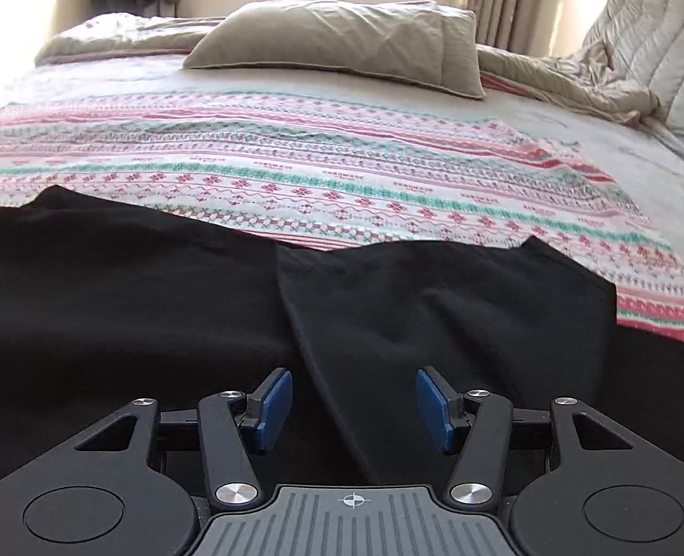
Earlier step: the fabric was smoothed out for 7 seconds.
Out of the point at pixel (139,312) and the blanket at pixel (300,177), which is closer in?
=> point at pixel (139,312)
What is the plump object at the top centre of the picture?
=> A pillow
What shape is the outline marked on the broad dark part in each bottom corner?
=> Round, like an oval
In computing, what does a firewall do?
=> It monitors network traffic and blocks connections that its rules do not allow.
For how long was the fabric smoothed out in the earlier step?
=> 7 seconds
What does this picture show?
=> A two-fingered gripper faces a piece of black fabric spread on a bed with patterned bedding and a beige pillow.
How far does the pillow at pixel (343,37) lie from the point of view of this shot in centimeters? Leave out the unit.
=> 70.7
